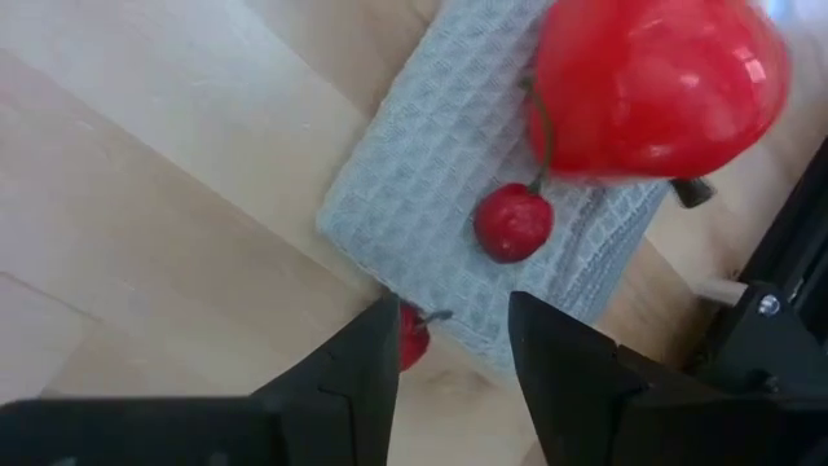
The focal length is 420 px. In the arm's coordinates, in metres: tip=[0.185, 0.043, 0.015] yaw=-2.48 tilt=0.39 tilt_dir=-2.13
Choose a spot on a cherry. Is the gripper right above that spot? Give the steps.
Cherry: at (512, 223)
Going straight down, the gripper lands at: (429, 286)
Offset right in the image ≈ 0.020 m
Offset up in the image ≈ 0.020 m
Image right, in the arm's axes = (cos(yaw), sin(yaw)) = (cos(-2.48), sin(-2.48)) = (-0.789, -0.614)
Image up, in the arm's axes = (-sin(yaw), cos(yaw)) = (0.614, -0.789)
Move = offset right · image right + offset up · image up = 0.020 · (-0.789, -0.614) + 0.020 · (0.614, -0.789) = (-0.004, -0.028) m
Target = tip + move = (0.185, 0.043) + (-0.004, -0.028) = (0.181, 0.015) m
Length of the move = √((-0.004)² + (-0.028)²) = 0.028 m
Lined up (within 0.02 m)? 0.028 ≥ 0.02, so no
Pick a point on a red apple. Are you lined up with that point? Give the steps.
Red apple: at (653, 84)
Going straight down, the gripper lands at: (429, 286)
Offset right in the image ≈ 0.040 m
Offset up in the image ≈ 0.055 m
Image right, in the arm's axes = (cos(yaw), sin(yaw)) = (cos(-2.48), sin(-2.48)) = (-0.789, -0.614)
Image up, in the arm's axes = (-sin(yaw), cos(yaw)) = (0.614, -0.789)
Move = offset right · image right + offset up · image up = 0.040 · (-0.789, -0.614) + 0.055 · (0.614, -0.789) = (0.002, -0.068) m
Target = tip + move = (0.185, 0.043) + (0.002, -0.068) = (0.187, -0.025) m
Length of the move = √(0.002² + (-0.068)²) = 0.068 m
Lined up (within 0.02 m)? 0.068 ≥ 0.02, so no
